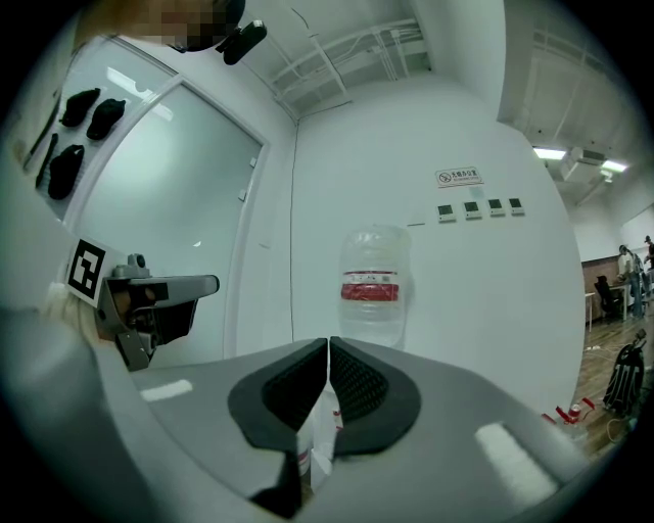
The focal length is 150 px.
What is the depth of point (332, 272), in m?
0.87
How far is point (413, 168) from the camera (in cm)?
77.4
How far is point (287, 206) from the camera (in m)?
1.19
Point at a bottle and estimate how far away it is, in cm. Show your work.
Location: (372, 286)
Opposite edges: (340, 283), (405, 287)
Size in pixels = √((405 − 340)² + (287 − 283)²) = 65 px
Actual size ≈ 24.0 cm
Distance = focal length × actual size / size in pixels = 150 × 24.0 / 65 = 55.4 cm
